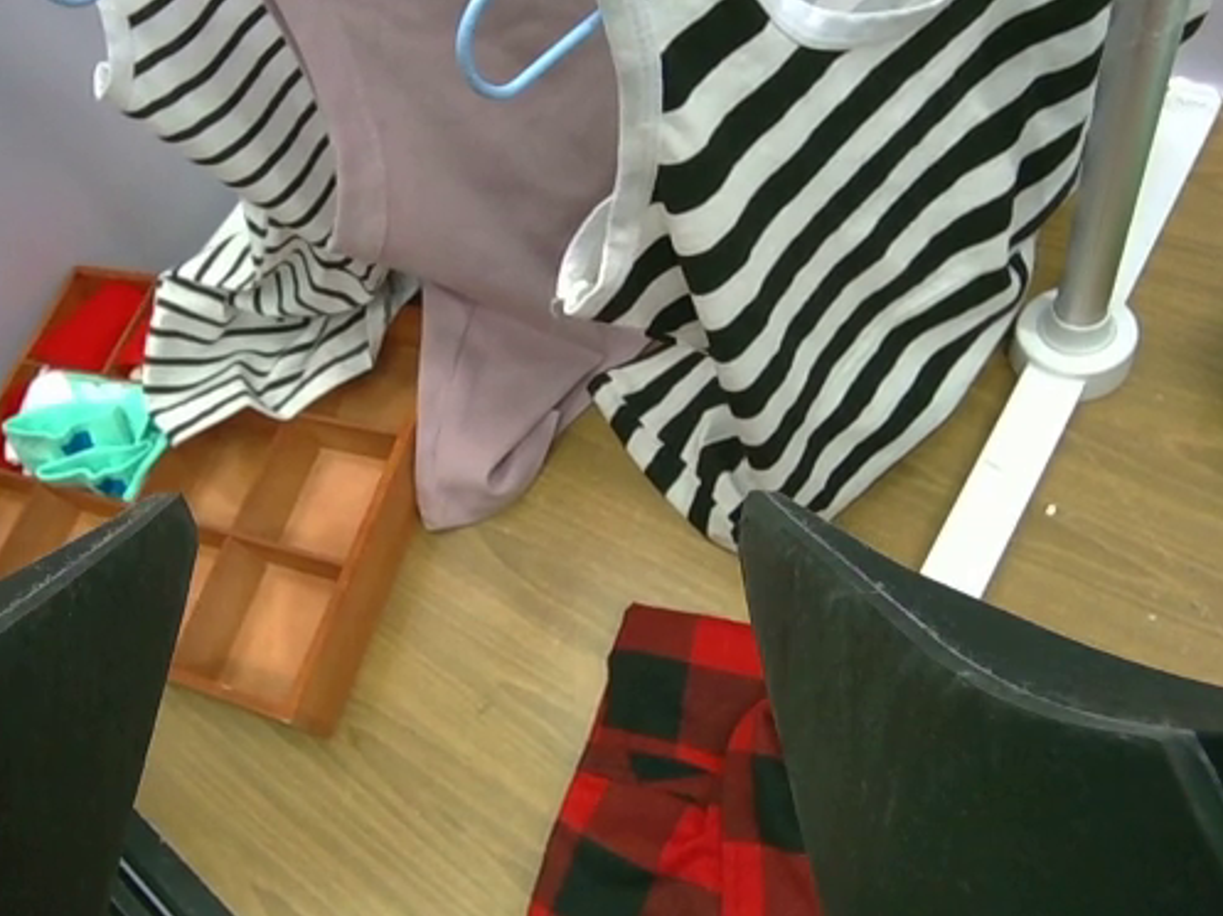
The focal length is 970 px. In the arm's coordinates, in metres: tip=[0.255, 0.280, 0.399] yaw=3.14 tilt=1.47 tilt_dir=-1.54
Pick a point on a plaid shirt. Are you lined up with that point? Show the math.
Plaid shirt: pixel (677, 875)
Where the gripper would land if lowered vertically: (729, 852)
Error right in the picture ≈ -0.025 m
Error up in the picture ≈ -0.007 m
Picture right, in the arm's axes = (cos(yaw), sin(yaw)) = (cos(3.14), sin(3.14)) = (-1.000, 0.002)
Picture up, in the arm's axes = (-sin(yaw), cos(yaw)) = (-0.002, -1.000)
Move = error right · picture right + error up · picture up = -0.025 · (-1.000, 0.002) + (-0.007) · (-0.002, -1.000) = (0.025, 0.007) m
Goal = tip + move = (0.255, 0.280) + (0.025, 0.007) = (0.280, 0.287) m
Distance to move = √(0.025² + 0.007²) = 0.026 m
Lined up (within 0.02 m)? 0.026 ≥ 0.02, so no
